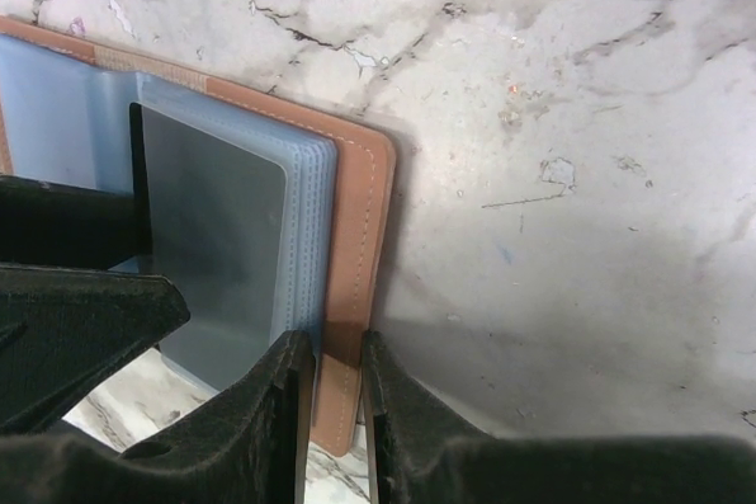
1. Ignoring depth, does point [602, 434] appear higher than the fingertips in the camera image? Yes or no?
no
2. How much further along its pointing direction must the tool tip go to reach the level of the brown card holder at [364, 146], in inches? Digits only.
0.8
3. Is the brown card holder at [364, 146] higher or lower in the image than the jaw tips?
higher
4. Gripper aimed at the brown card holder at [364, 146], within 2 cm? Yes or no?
no
